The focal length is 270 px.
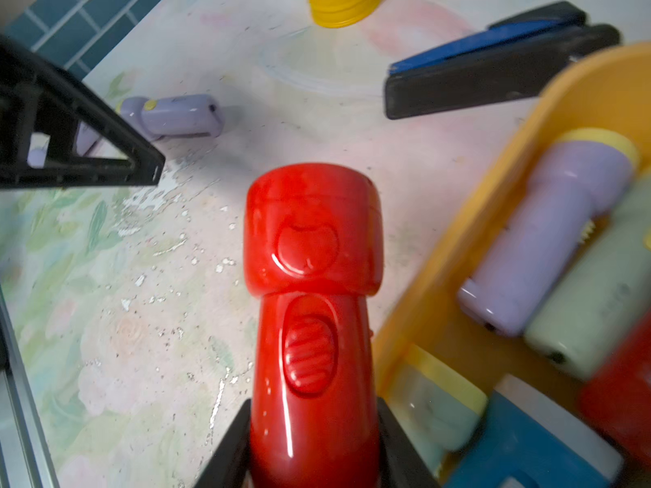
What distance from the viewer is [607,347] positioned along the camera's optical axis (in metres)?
0.142

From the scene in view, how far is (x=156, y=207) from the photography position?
0.992 ft

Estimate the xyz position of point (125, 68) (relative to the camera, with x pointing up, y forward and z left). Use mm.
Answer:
(269, 436, 329)

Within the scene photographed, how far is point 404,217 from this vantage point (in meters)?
0.233

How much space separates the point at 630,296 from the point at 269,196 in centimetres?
18.2

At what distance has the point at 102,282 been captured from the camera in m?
0.280

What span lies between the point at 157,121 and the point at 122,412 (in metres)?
0.275

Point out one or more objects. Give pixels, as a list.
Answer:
- yellow head ring (606, 138)

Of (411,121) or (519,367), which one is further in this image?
(411,121)

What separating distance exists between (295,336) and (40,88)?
0.161m

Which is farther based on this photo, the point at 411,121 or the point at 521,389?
the point at 411,121

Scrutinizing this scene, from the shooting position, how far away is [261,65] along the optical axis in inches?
13.93

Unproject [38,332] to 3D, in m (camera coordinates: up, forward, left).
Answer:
(-0.090, 0.277, 0.315)

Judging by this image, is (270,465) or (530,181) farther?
(530,181)

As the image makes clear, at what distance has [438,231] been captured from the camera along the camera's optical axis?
0.222 metres

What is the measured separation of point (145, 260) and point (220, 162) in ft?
0.420

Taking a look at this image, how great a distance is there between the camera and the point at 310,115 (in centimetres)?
30.1

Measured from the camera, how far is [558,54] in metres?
0.216
